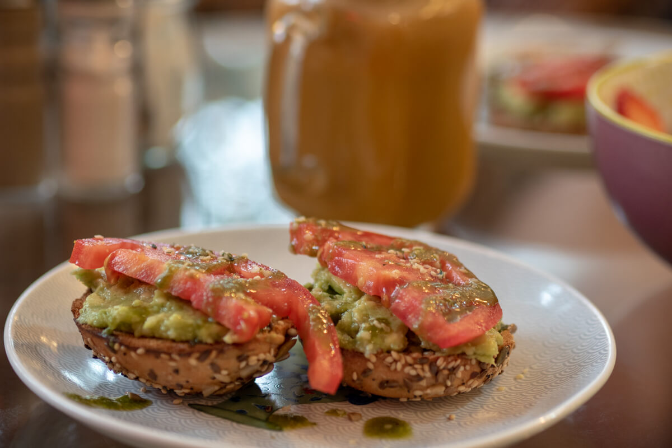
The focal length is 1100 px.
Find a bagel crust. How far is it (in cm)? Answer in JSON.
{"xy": [187, 357], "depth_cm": 36.8}
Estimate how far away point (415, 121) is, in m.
0.531
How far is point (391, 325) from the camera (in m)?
0.386
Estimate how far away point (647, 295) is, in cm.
53.6
